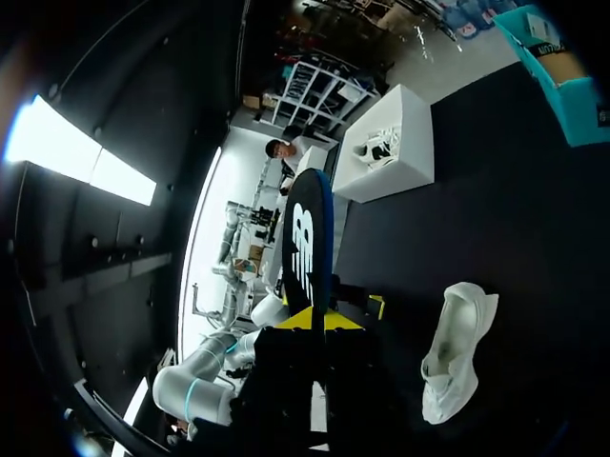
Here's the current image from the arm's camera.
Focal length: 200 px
The estimated depth of pixel (213, 289) from the camera is 414 centimeters.
When pixel (271, 209) and pixel (407, 286) are compared by distance to the camera, the closer is pixel (407, 286).
Pixel (308, 112) lies at roughly 414 centimeters from the camera.
From the look of it, pixel (474, 244) is 32 centimeters from the camera.
The range from the camera to pixel (203, 95) is 318 centimeters.
